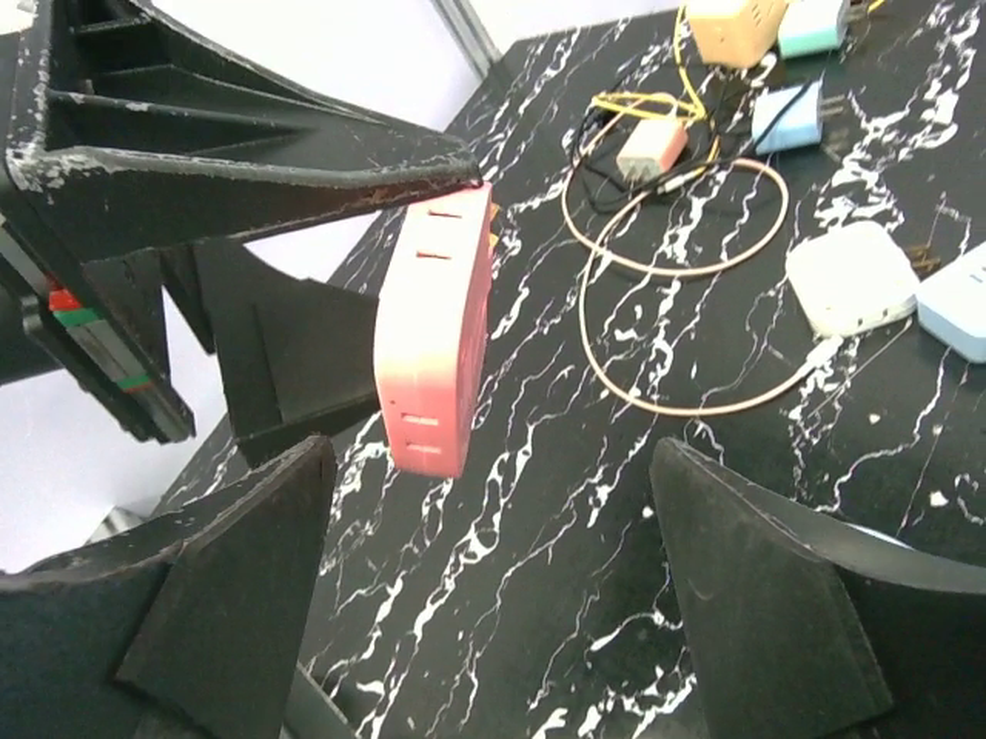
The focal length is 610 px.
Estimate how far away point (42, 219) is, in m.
0.102
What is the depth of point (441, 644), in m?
0.362
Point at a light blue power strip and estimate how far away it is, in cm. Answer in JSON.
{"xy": [952, 293], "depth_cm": 29.3}
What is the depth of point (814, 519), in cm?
9.2
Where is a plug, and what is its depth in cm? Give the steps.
Location: (734, 31)
Opposite edges: (692, 34), (777, 34)
Size in the image = 777 - 692 = 85 px
True size ~ 6.8 cm
Depth = focal length * true size / size in the image = 610 * 6.8 / 85 = 48.8 cm
